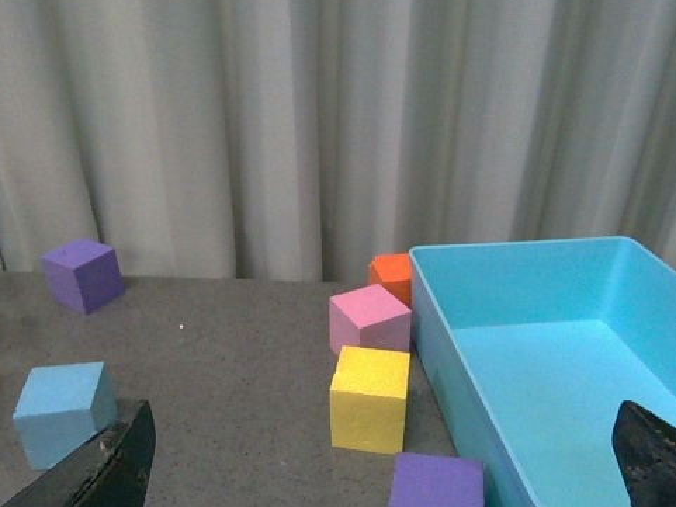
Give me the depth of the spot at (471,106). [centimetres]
Close to 66.8cm.

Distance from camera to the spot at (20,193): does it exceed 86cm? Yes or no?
No.

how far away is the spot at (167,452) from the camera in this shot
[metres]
The camera is 0.447m from the spot at (167,452).

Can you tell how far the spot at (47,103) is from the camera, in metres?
Around 0.607m.

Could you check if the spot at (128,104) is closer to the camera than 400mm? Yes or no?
No.

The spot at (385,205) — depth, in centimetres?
Close to 67.9cm.

